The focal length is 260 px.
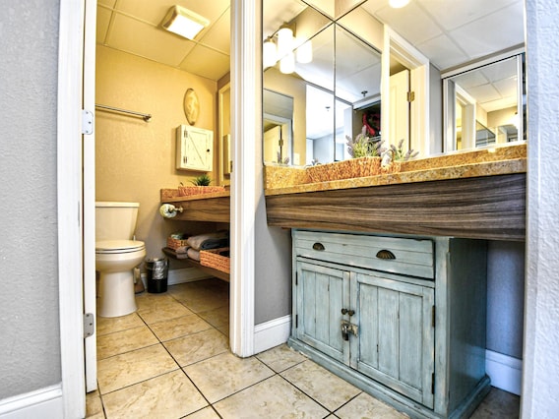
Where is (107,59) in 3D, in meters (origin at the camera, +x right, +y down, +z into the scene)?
(-1.52, -1.33, 2.37)

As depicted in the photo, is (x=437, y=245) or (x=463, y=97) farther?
(x=463, y=97)

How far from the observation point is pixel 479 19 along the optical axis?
1114 mm

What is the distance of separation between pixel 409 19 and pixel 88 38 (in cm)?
145

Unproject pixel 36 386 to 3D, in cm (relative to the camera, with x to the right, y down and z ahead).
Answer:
(-81, 59, 89)

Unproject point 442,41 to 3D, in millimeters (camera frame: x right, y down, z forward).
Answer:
(770, -792, 1240)

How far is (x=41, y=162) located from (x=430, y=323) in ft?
4.66

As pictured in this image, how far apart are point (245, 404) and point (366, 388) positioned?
1.58 ft

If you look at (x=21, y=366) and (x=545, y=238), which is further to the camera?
(x=21, y=366)

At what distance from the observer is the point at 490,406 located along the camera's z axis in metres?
0.98

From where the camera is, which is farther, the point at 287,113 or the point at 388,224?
the point at 287,113

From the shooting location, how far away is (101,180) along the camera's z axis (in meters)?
2.35

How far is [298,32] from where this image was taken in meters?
1.58

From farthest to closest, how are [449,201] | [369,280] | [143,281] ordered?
[143,281] > [369,280] > [449,201]

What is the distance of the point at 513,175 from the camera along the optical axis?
62 centimetres

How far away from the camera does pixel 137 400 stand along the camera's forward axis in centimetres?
104

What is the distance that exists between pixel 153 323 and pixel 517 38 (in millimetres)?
2408

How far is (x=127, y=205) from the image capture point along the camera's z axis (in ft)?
7.27

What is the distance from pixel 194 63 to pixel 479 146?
2562 millimetres

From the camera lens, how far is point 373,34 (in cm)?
146

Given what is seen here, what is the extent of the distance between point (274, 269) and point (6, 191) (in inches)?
43.2

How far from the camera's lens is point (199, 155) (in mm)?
2754

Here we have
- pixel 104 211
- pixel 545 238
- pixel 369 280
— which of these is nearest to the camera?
pixel 545 238
